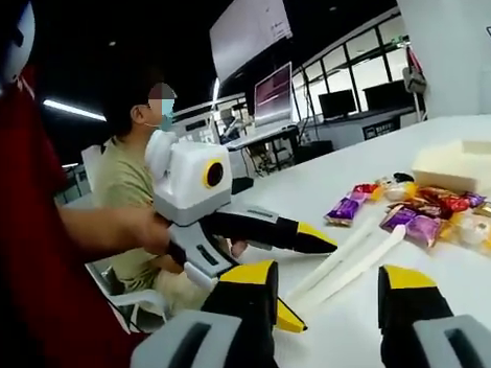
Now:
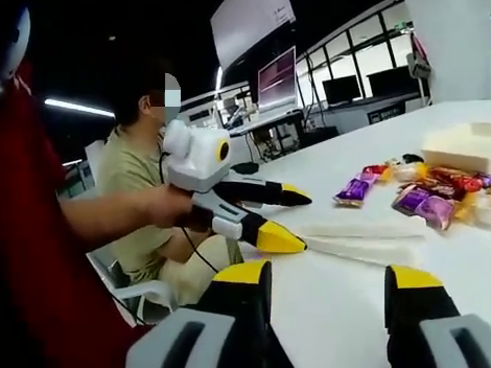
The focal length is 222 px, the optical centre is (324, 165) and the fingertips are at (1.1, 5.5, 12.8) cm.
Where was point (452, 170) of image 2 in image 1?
[441, 190]
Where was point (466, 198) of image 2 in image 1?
[453, 217]
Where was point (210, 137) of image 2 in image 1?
[194, 157]
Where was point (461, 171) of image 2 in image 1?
[449, 191]
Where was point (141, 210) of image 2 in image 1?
[130, 231]
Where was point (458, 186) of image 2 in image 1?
[445, 206]
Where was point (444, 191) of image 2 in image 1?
[431, 212]
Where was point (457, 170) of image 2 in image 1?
[445, 190]
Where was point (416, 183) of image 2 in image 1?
[404, 203]
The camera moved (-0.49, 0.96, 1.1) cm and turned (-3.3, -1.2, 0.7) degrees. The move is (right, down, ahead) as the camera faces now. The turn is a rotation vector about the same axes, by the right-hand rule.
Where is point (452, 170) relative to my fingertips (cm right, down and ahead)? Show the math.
Same point in image 1: (441, 190)
Lens distortion: too large to triangulate
Estimated depth ~ 26.0 cm
Right of the camera ~ 17.1 cm
Down from the camera ~ 0.7 cm
Offset = (right, down, depth) - fingertips = (17.1, 0.7, 26.0) - (1.1, 5.5, 12.8) = (16.0, -4.8, 13.2) cm
Between the fingers? no
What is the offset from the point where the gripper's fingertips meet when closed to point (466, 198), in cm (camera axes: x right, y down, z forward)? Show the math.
Same point in image 1: (453, 217)
Lens distortion: too large to triangulate
Estimated depth ~ 19.3 cm
Right of the camera ~ 14.6 cm
Down from the camera ~ 3.3 cm
Offset = (right, down, depth) - fingertips = (14.6, 3.3, 19.3) - (1.1, 5.5, 12.8) = (13.5, -2.2, 6.5) cm
Between the fingers? no
